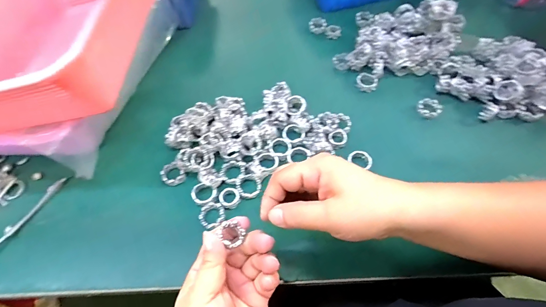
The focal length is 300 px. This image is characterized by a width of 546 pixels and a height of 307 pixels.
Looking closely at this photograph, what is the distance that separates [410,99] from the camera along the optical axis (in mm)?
411

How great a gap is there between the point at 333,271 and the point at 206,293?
143mm

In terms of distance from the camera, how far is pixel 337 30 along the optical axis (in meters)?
0.488

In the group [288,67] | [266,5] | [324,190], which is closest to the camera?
[324,190]

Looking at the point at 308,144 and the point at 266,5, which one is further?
the point at 266,5

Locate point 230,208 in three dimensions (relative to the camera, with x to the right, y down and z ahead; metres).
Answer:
(-0.049, 0.064, 0.344)

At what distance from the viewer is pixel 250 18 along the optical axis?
581 millimetres

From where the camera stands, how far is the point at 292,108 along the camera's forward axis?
0.410m

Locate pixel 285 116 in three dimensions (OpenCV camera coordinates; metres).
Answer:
(0.017, -0.050, 0.391)

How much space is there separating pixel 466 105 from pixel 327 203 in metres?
0.300

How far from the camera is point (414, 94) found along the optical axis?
0.415m

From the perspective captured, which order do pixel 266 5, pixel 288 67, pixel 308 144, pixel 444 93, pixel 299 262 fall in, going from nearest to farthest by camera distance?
pixel 299 262 < pixel 308 144 < pixel 444 93 < pixel 288 67 < pixel 266 5

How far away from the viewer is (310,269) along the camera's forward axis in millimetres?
310

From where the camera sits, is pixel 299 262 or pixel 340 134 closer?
pixel 299 262

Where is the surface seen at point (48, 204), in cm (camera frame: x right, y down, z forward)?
(-27.0, 6.2, 35.6)

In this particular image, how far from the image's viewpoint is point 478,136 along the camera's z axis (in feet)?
1.247

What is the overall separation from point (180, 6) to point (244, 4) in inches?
6.20

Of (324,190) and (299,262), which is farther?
(299,262)

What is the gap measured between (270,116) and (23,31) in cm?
36.1

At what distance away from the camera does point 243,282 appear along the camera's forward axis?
25.3 centimetres

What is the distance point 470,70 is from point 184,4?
452mm

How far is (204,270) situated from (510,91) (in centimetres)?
42.3

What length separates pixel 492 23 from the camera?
0.509 metres
